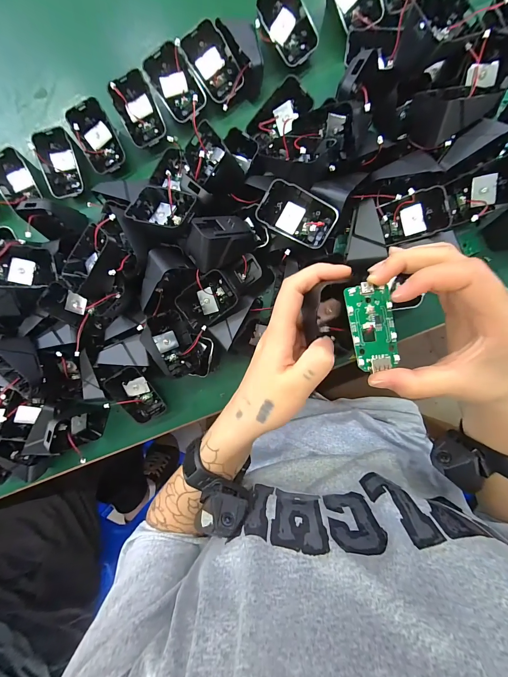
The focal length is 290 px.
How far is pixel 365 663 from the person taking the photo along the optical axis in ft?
0.475

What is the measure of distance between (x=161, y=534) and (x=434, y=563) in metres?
0.251

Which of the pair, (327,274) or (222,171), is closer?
(327,274)

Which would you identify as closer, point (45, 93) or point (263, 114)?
point (263, 114)

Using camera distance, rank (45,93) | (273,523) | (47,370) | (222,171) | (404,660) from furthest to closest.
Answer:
1. (45,93)
2. (47,370)
3. (222,171)
4. (273,523)
5. (404,660)

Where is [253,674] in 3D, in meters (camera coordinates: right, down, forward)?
(0.000, 0.171, 0.145)

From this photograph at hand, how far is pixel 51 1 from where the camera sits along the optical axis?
445 mm

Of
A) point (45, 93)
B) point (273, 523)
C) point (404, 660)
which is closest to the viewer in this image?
point (404, 660)

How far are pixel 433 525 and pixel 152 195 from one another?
386mm

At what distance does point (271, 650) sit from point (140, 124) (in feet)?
1.598

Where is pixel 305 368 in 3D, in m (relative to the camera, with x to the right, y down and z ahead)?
(0.036, 0.021, 0.202)

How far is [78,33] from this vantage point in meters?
0.469

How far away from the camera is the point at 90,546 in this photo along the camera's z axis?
0.517 m

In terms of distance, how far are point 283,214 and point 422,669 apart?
1.050 feet

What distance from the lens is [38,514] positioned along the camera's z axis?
0.467 m

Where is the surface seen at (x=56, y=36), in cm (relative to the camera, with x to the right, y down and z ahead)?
(-31.4, -48.0, 45.4)

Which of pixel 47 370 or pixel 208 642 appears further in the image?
pixel 47 370

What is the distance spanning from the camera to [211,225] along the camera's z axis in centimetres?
27.9

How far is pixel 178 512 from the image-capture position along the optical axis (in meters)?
0.295

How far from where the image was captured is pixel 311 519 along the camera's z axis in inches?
9.24

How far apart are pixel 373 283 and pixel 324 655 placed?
0.217 metres

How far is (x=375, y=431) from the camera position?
37.8 centimetres

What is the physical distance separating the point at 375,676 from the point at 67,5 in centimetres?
84.3
